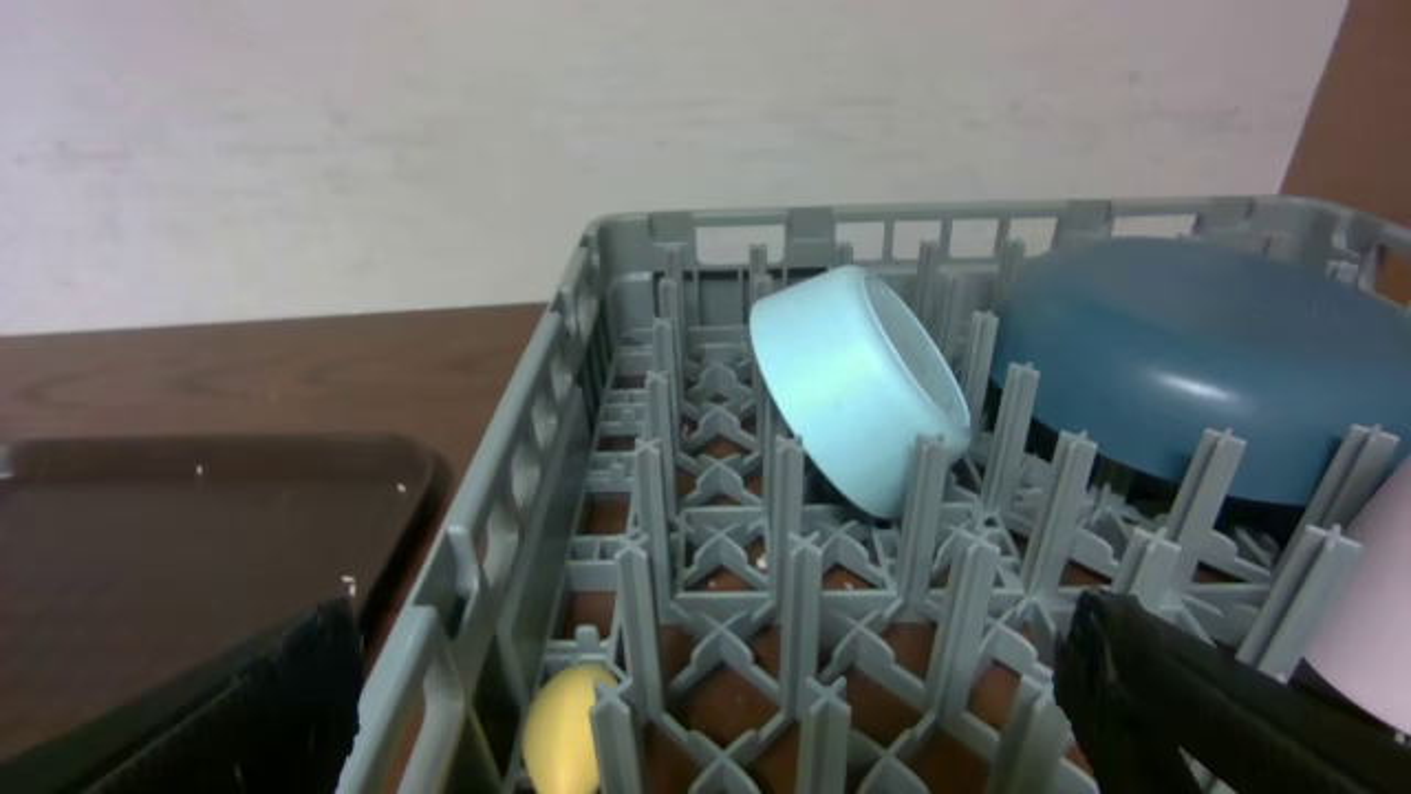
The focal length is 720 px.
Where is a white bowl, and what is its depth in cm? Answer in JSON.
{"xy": [860, 378], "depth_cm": 28.1}
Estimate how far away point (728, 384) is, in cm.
44.8
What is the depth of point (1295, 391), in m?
0.274
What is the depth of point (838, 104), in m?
0.543
